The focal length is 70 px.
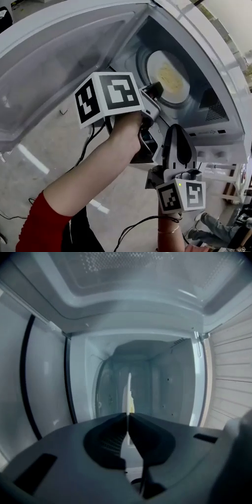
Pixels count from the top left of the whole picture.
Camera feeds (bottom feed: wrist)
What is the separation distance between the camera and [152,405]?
0.341 m

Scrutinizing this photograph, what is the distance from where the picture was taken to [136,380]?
13.04 inches

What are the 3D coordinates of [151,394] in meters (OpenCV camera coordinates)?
(0.120, 0.081, 0.337)

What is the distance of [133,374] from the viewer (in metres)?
0.328

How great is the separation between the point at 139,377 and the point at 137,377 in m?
0.011

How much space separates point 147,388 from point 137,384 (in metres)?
0.052

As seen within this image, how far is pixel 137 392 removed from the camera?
0.337 m

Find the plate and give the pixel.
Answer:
[128,390]

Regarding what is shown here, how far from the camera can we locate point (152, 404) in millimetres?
340

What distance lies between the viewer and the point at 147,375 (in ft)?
1.084

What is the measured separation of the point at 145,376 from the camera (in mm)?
331

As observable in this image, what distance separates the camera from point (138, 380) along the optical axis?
331mm

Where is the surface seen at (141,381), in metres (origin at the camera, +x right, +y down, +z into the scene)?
(0.070, 0.015, 0.332)
